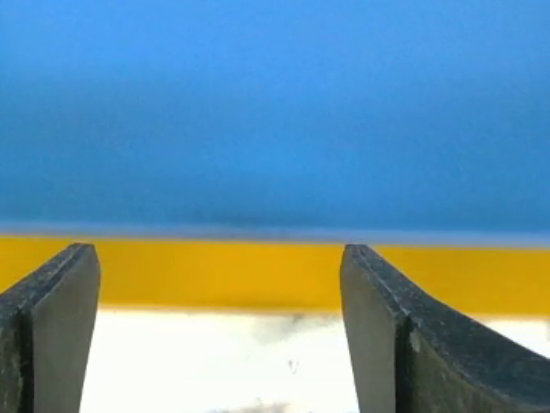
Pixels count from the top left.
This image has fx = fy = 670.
<question>Say the depth of point (82,113).</question>
<answer>Looks like 9.6 inches.</answer>
<question>Say the depth of point (44,231).</question>
<answer>Looks like 9.1 inches.</answer>
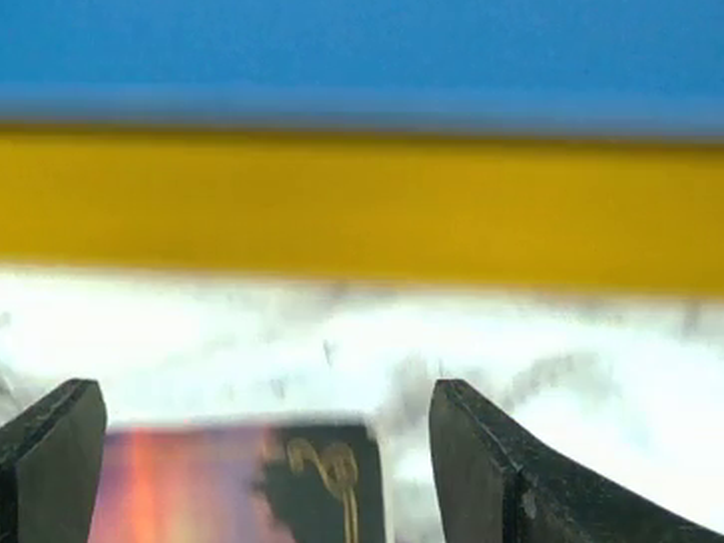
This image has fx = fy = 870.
<question>Say the depth of point (655,154).</question>
<answer>Looks like 13.6 inches.</answer>
<question>Say the depth of point (4,22).</question>
<answer>Looks like 9.0 inches.</answer>
